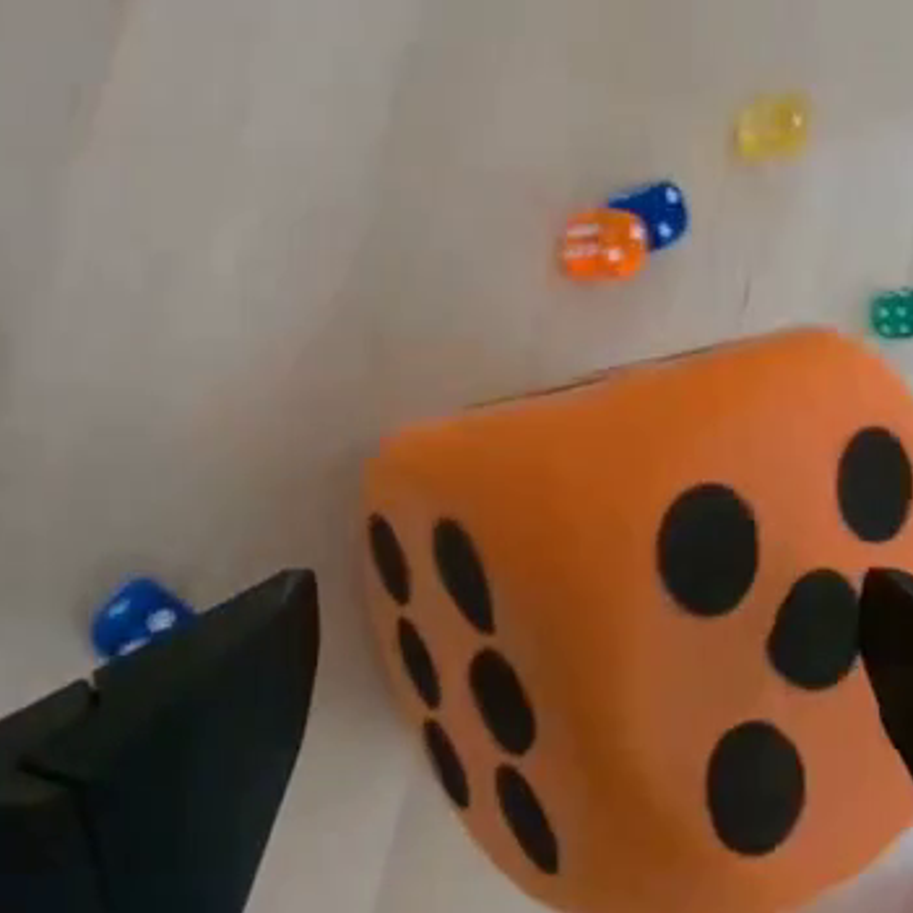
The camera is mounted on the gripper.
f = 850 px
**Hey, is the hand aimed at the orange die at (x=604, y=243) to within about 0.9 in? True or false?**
False

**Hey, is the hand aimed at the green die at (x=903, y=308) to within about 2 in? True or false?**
False

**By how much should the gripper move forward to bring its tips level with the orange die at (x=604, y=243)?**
Around 3.7 in

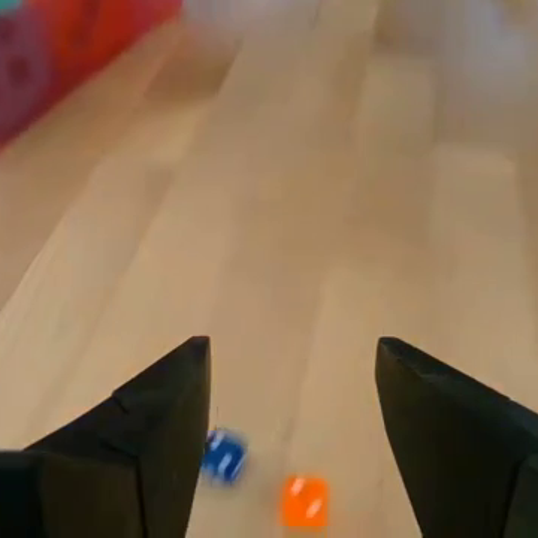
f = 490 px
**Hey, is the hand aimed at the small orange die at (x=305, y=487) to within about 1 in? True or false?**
False

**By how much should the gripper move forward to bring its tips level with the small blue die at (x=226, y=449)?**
Around 2.3 in

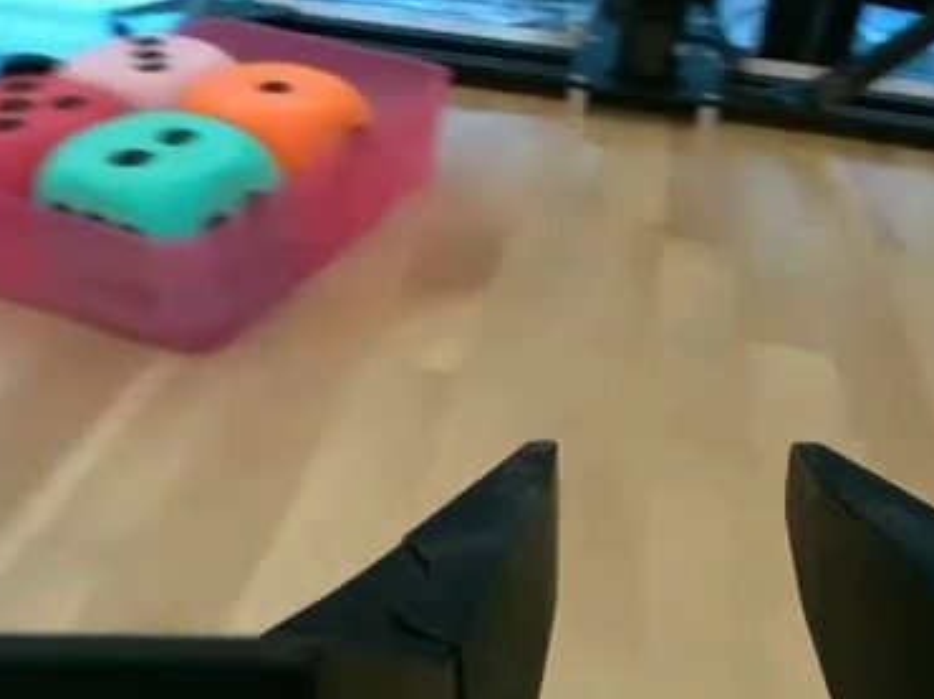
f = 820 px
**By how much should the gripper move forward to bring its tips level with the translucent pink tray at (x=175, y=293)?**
Around 9.5 in

